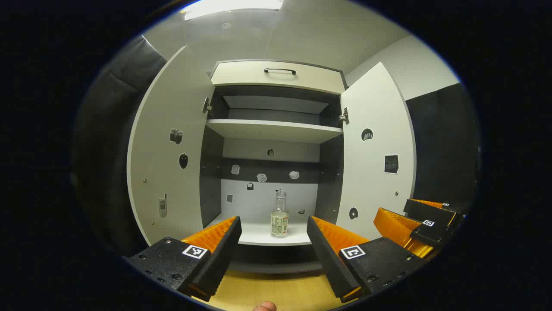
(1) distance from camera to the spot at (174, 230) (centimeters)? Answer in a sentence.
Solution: It's 20.7 centimeters away.
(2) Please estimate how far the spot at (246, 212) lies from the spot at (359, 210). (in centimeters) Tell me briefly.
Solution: Approximately 51.5 centimeters.
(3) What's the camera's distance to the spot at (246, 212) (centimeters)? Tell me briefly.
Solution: 62.1 centimeters from the camera.
